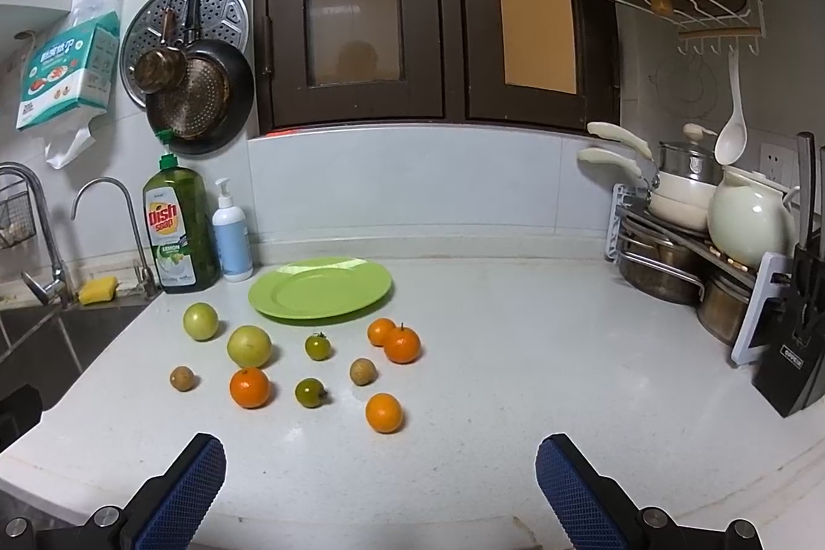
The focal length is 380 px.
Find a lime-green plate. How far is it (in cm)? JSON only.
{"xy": [315, 287], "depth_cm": 60.2}
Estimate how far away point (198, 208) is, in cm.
58.0
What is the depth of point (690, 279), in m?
0.462
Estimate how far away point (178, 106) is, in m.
0.527
